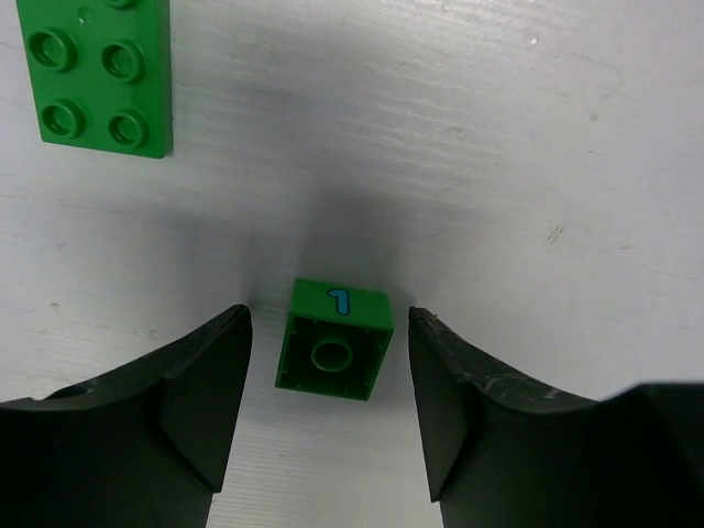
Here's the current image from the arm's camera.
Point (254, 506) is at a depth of 8 inches.
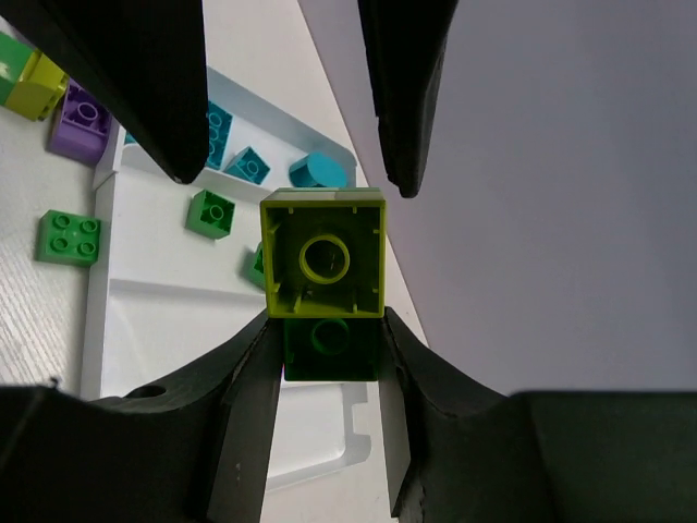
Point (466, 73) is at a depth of 19 inches.
